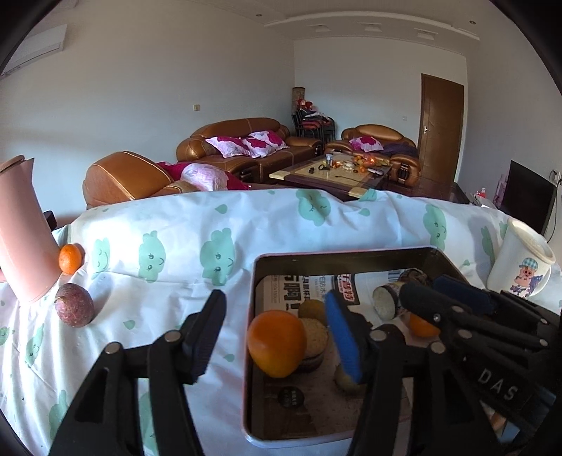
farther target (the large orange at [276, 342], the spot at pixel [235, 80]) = spot at pixel [235, 80]
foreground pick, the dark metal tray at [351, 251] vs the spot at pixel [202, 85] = dark metal tray at [351, 251]
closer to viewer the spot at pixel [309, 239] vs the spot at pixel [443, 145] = spot at pixel [309, 239]
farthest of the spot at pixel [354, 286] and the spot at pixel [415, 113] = spot at pixel [415, 113]
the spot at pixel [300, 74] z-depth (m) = 3.51
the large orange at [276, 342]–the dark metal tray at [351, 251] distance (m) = 0.12
